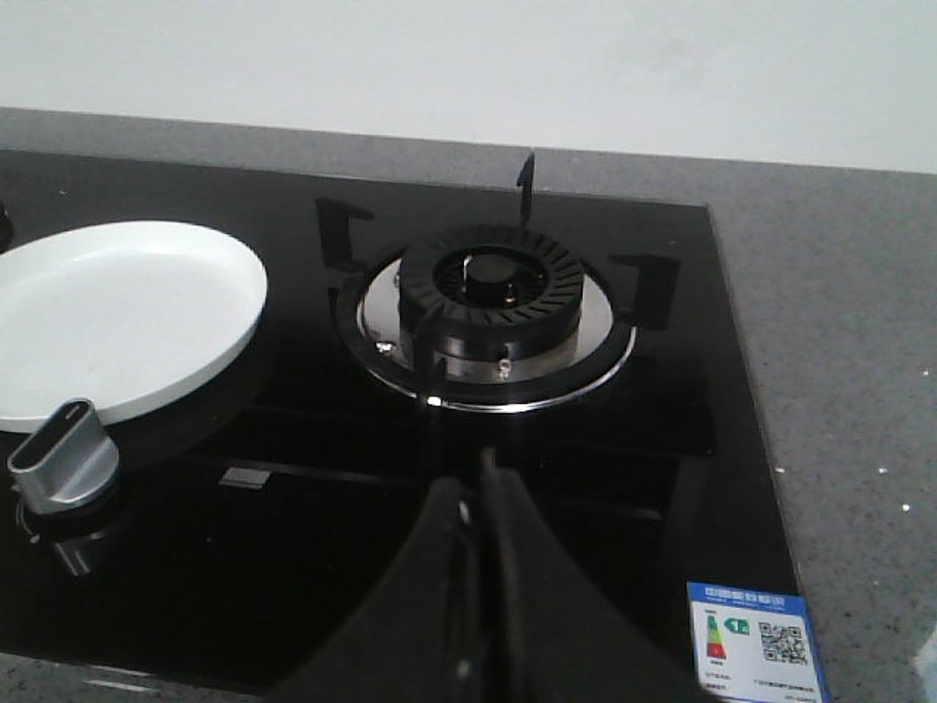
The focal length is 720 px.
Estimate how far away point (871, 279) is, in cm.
49.4
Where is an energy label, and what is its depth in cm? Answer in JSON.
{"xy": [754, 637], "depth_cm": 28.2}
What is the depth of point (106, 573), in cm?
30.0
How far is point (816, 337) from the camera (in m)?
0.443
